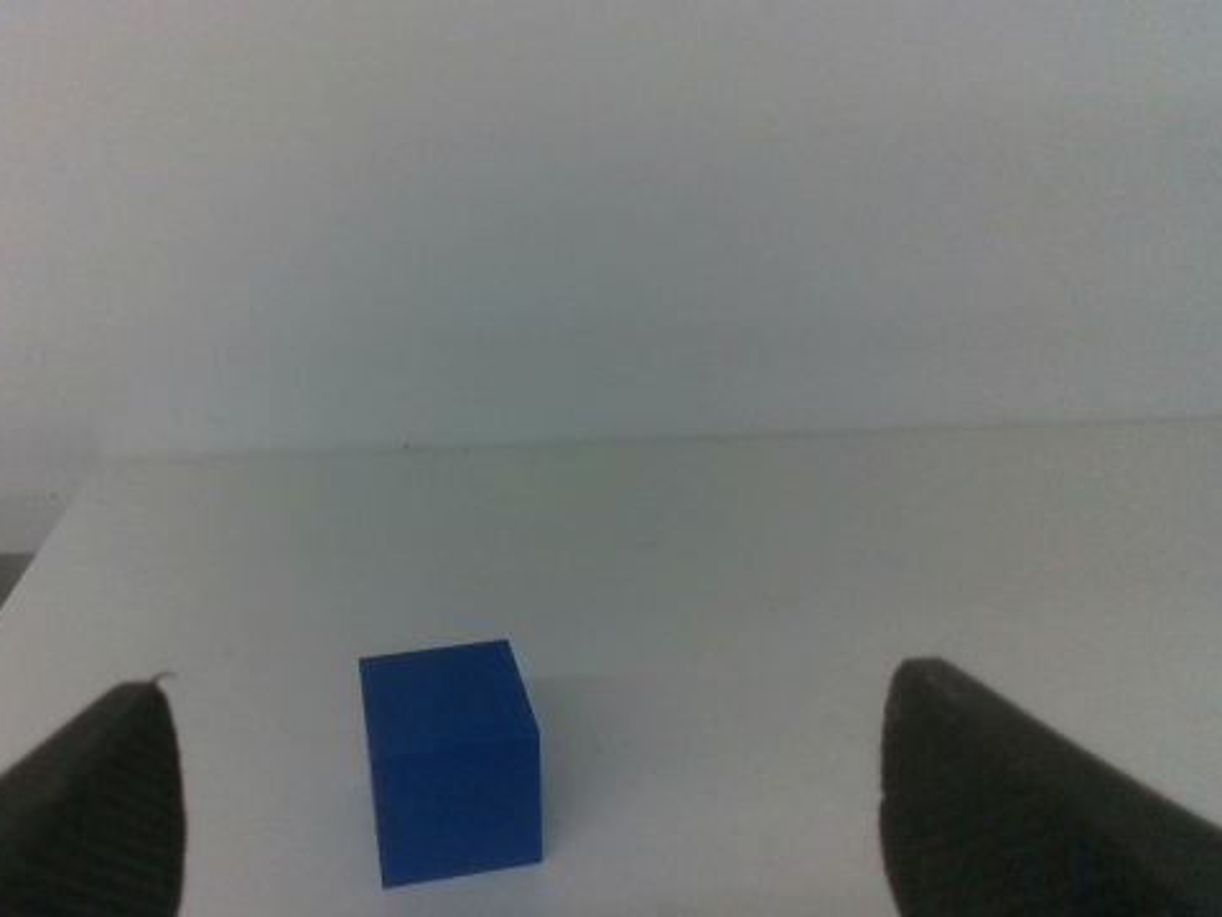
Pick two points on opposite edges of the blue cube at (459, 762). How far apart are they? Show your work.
True size ~ 4.9 cm
Opposite edges: (369, 772), (539, 754)
Apparent size = sqrt((539 - 369)**2 + (772 - 754)**2) = 171 px
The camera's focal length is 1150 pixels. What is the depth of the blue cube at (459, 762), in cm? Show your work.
Depth = focal length * true size / apparent size = 1150 * 4.9 / 171 = 33.0 cm
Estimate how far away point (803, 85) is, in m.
0.555
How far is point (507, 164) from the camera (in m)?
0.567
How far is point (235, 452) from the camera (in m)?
0.635
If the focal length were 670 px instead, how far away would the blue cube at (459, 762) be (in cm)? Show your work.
Depth = focal length * true size / apparent size = 670 * 4.9 / 171 = 19.2 cm
